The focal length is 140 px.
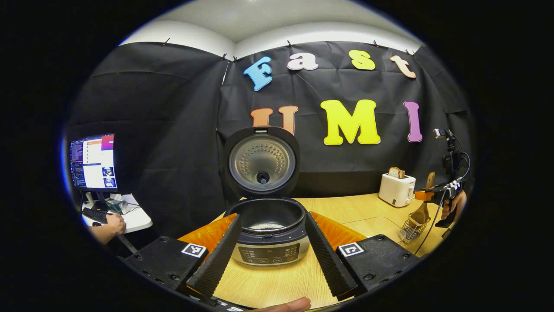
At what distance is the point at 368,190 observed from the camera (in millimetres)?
649

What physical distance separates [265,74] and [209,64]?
0.497 meters

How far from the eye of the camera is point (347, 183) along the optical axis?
680mm

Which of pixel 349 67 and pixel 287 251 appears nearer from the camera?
pixel 287 251

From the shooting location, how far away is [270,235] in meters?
0.213

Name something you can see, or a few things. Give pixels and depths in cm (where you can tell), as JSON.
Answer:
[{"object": "monitor", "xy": [93, 162]}, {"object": "wire chopstick holder", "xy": [410, 229]}, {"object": "wooden spoon", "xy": [420, 212]}, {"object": "rice cooker", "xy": [268, 249], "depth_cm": 19.0}]

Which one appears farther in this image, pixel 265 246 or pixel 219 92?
pixel 219 92

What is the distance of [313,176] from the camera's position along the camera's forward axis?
0.730 meters

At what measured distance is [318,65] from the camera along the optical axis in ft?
2.211

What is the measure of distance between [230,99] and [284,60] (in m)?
0.521

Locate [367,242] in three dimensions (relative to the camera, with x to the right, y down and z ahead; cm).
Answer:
(6.2, 6.6, 6.0)

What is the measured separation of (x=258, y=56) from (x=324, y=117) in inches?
32.16

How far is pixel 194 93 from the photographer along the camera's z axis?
738 millimetres

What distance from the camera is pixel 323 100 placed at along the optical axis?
687 mm

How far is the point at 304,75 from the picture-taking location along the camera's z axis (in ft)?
2.341

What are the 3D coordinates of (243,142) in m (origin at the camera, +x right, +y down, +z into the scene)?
(-0.087, -0.044, 0.347)

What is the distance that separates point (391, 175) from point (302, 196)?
20.59 inches
